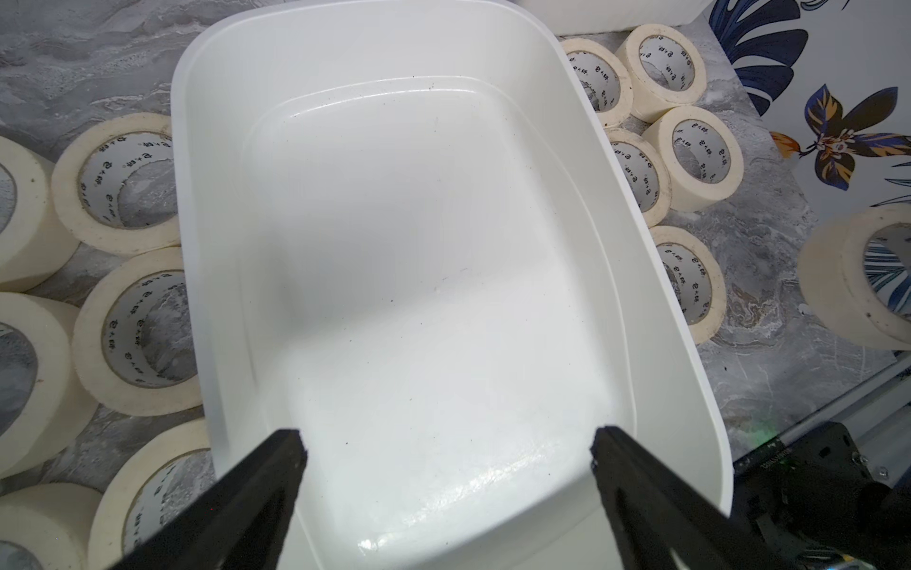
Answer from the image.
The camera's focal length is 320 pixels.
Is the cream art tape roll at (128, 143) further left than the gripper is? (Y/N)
Y
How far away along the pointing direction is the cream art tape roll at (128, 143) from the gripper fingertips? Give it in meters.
0.217 m or so.
